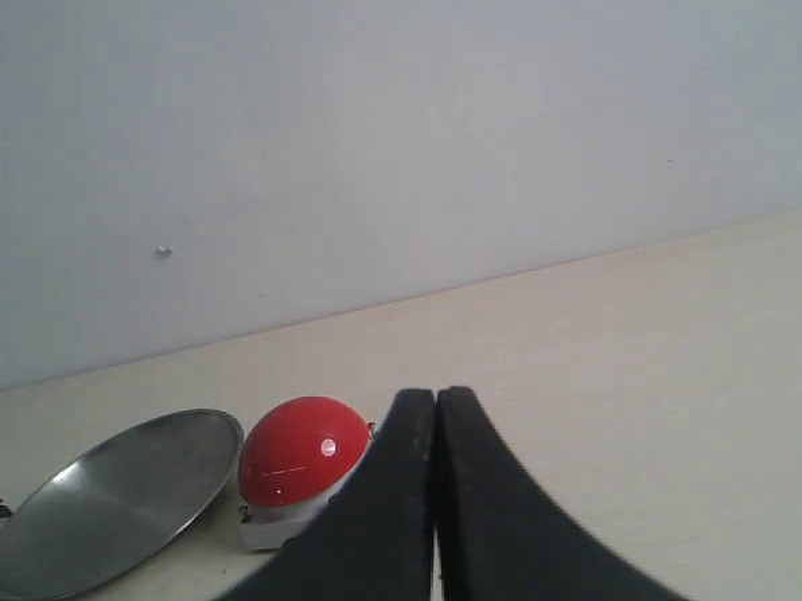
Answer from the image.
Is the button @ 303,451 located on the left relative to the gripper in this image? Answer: Yes.
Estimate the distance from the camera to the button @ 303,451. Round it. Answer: About 43 centimetres.
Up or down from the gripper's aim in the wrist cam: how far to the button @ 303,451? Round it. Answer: 20 centimetres down.
